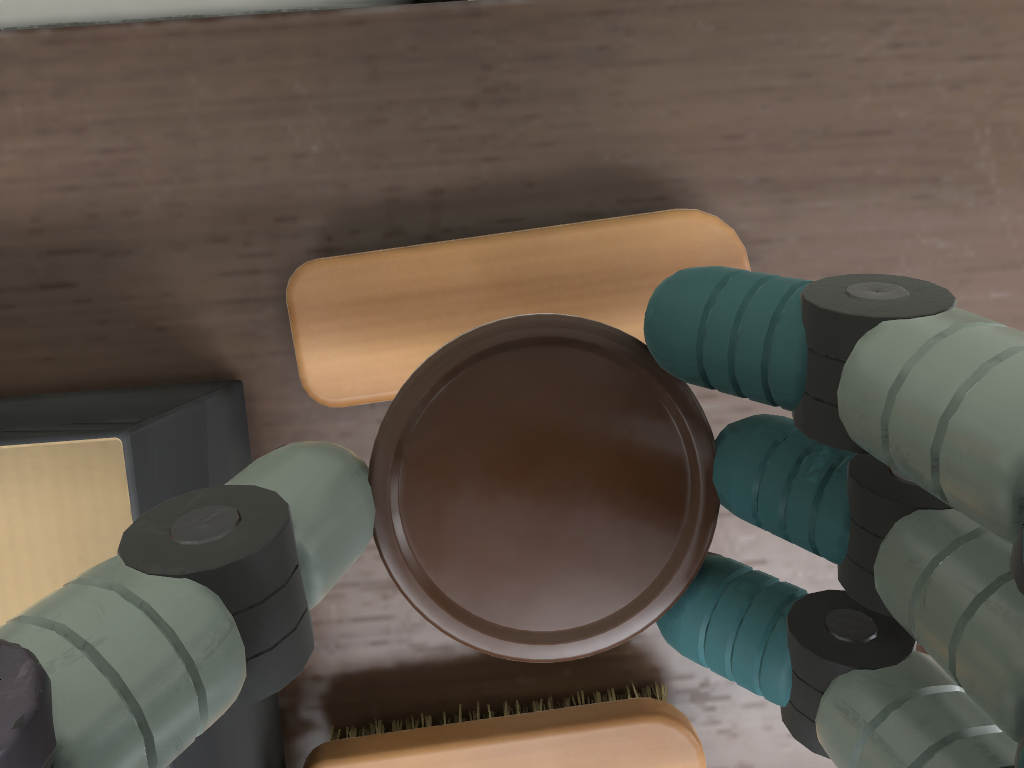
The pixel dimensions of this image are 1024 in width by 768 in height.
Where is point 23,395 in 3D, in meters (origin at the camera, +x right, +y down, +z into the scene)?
(-0.198, 0.005, 0.352)

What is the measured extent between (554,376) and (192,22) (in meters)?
0.240

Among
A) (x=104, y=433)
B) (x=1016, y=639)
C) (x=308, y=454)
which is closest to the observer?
(x=1016, y=639)

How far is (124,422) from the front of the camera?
0.253m

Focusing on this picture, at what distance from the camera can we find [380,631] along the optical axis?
1.213ft

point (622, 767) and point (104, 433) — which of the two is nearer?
point (104, 433)

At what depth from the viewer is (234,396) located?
0.341m

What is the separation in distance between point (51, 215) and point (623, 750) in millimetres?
308

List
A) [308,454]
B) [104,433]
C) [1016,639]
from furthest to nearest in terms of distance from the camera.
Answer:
[104,433] > [308,454] > [1016,639]

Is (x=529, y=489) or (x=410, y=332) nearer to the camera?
(x=529, y=489)

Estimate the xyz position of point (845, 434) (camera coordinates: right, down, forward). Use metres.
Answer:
(0.059, 0.009, 0.154)

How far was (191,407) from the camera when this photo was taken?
0.291m

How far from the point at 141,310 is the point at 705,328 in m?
0.261

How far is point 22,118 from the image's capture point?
33.9 cm

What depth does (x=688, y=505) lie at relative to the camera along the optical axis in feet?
0.652

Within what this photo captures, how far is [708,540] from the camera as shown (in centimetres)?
19.8

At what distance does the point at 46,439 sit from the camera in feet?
0.785

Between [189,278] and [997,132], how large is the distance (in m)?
0.332

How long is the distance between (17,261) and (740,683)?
0.313 m

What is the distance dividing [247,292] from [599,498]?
0.208 metres

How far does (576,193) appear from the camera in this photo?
35.0 centimetres

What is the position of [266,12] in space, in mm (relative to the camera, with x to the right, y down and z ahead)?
(-98, -148, 345)

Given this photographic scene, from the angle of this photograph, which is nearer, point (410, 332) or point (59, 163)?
point (410, 332)
